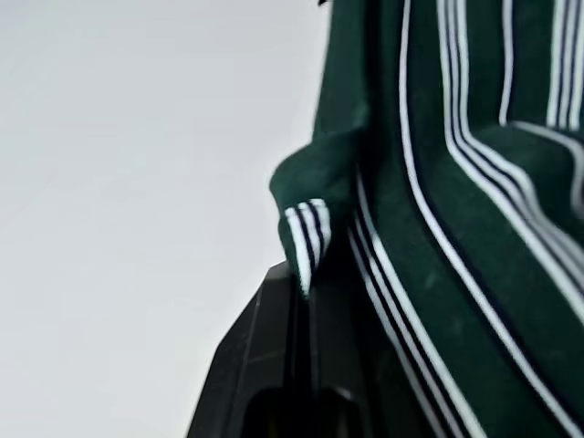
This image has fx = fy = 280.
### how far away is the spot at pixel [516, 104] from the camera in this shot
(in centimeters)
The camera sees the spot at pixel [516, 104] at a depth of 14.9 cm.

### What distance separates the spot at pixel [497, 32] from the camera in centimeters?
The z-distance from the camera to the spot at pixel [497, 32] is 14.6 cm.

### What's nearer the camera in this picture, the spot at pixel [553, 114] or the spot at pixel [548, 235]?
Between the spot at pixel [553, 114] and the spot at pixel [548, 235], the one that comes first in depth is the spot at pixel [548, 235].

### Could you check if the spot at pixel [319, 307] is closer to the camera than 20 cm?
Yes.

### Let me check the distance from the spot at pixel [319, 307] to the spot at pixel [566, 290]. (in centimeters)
The estimated distance from the spot at pixel [566, 290] to the spot at pixel [319, 307] is 9.6 cm.

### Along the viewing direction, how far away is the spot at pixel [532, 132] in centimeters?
Seen from the camera, the spot at pixel [532, 132] lies at a depth of 14.0 cm.

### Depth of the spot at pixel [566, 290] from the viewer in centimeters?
The camera's distance to the spot at pixel [566, 290] comes out to 9.7 cm.

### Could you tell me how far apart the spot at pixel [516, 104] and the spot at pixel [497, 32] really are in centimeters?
The direct distance between the spot at pixel [516, 104] and the spot at pixel [497, 32] works out to 4.0 cm.

